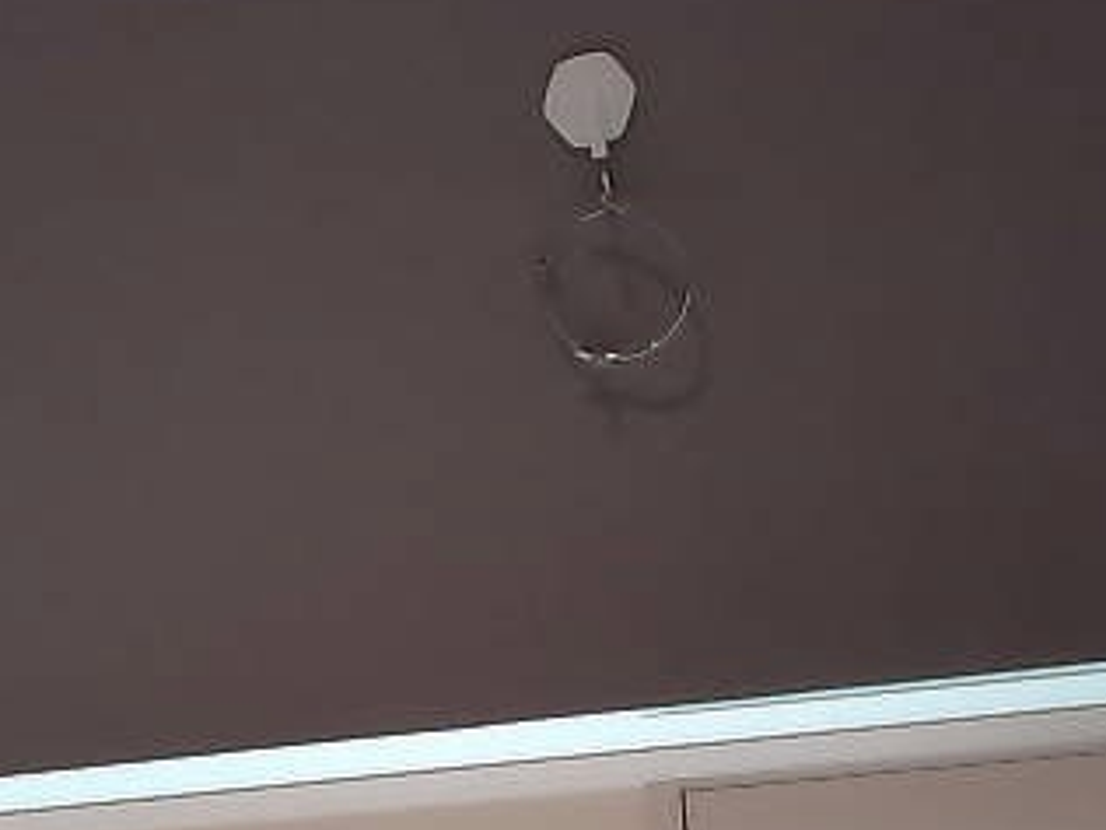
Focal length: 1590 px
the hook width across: 0.030 m
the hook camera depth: 0.552 m
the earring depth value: 0.573 m
